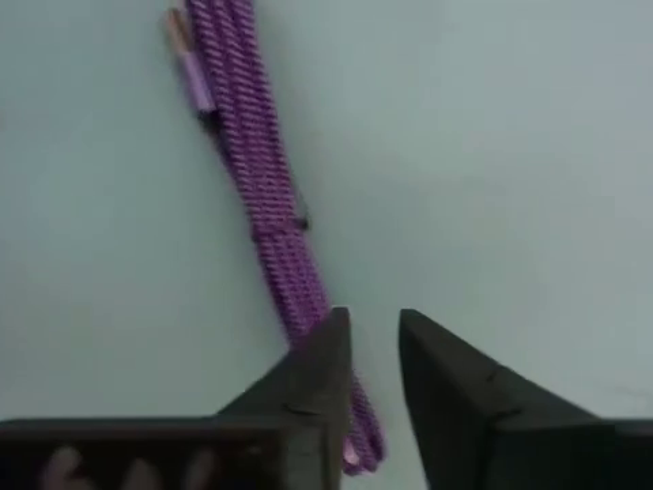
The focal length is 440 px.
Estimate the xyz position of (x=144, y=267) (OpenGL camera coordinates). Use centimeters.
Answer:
(-7.2, -0.9, -17.5)

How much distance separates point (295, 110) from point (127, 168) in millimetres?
67

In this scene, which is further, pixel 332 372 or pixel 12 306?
pixel 12 306

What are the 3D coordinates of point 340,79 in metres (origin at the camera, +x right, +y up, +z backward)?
(0.006, 0.065, -0.173)

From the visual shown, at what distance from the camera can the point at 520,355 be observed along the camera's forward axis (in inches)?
9.33

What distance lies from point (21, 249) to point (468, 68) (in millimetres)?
189

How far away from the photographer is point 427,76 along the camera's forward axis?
0.182m

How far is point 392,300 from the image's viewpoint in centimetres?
20.7

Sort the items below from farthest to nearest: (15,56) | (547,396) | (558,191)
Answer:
(558,191) > (15,56) > (547,396)

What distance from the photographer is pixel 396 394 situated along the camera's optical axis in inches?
8.65

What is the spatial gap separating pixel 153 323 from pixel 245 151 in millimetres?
84

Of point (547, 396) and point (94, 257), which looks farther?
point (94, 257)

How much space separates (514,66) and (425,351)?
0.525 feet

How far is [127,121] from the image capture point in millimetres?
159

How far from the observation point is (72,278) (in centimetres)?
16.9

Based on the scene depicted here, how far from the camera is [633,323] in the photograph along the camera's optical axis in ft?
0.826

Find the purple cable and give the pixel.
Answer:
(253,178)

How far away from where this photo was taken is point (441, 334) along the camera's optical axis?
0.287 feet
